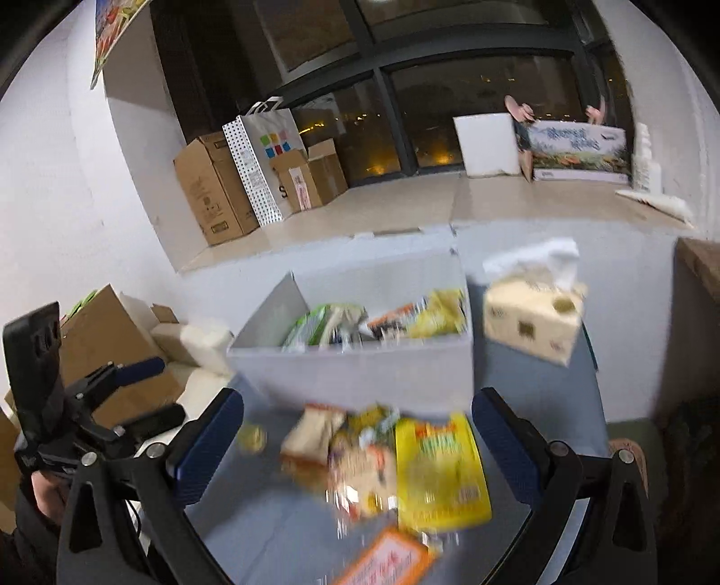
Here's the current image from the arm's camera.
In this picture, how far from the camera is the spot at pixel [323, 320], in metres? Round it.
Approximately 0.43 metres.
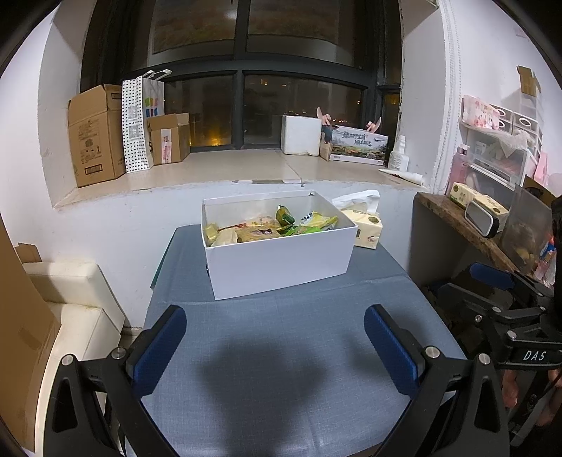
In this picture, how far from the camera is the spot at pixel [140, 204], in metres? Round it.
Approximately 0.55 metres.
